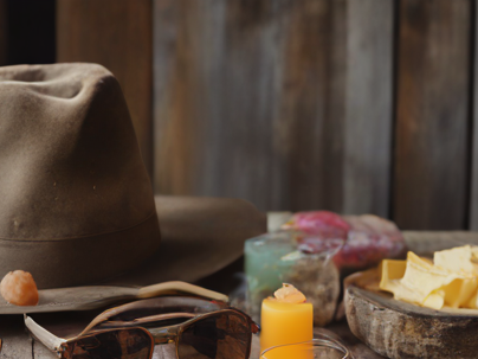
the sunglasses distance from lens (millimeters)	676
